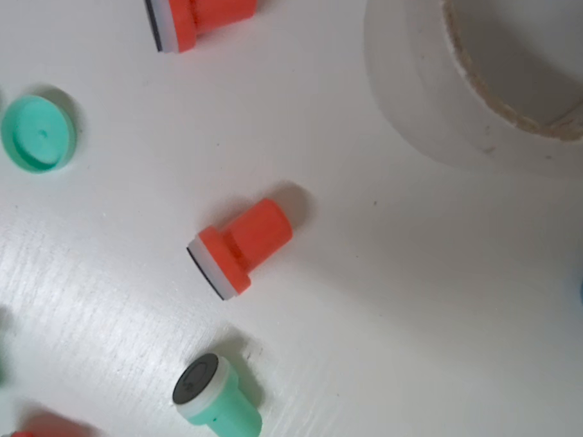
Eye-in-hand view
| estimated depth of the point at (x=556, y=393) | 189 mm |
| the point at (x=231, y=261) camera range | 147 mm |
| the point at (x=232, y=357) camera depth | 175 mm |
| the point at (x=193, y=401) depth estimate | 151 mm |
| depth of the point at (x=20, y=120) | 155 mm |
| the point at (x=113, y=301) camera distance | 167 mm |
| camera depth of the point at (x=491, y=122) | 126 mm |
